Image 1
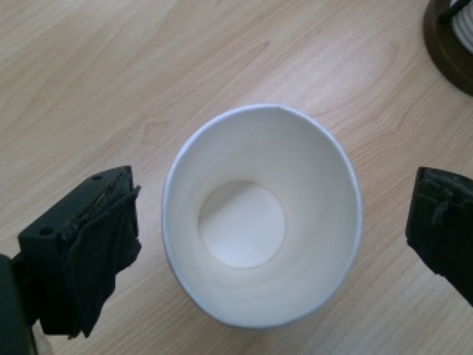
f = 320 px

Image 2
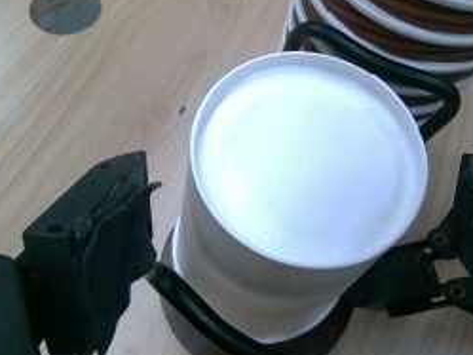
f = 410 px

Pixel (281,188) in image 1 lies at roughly eighteen centimetres from the camera.
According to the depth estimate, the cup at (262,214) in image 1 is twenty centimetres from the camera.
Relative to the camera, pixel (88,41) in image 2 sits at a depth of twenty-nine centimetres.
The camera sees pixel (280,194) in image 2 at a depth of nine centimetres.
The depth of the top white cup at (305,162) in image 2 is nine centimetres.
